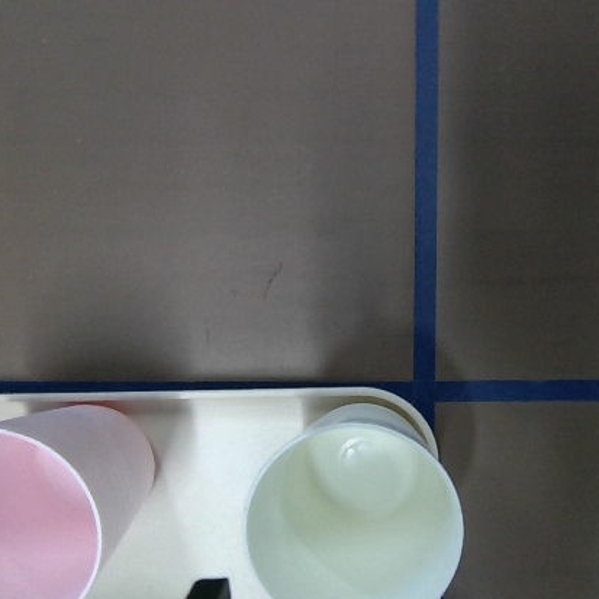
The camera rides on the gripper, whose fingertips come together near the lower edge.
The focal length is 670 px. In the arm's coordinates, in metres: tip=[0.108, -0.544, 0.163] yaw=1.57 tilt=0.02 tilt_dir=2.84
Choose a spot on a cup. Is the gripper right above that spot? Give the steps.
Cup: at (34, 496)
Going straight down, the gripper lands at: (419, 448)
Offset right in the image ≈ -0.170 m
Offset up in the image ≈ -0.017 m
Image right, in the arm's axes = (cos(yaw), sin(yaw)) = (cos(1.57), sin(1.57)) = (0.001, 1.000)
Image up, in the arm's axes = (-sin(yaw), cos(yaw)) = (-1.000, 0.001)
Move = offset right × image right + offset up × image up = -0.170 × (0.001, 1.000) + (-0.017) × (-1.000, 0.001) = (0.017, -0.170) m
New position = tip + move = (0.108, -0.544) + (0.017, -0.170) = (0.125, -0.714) m
Distance to move = √(0.017² + (-0.170)²) = 0.171 m
Lined up (within 0.02 m)? 0.171 ≥ 0.02, so no
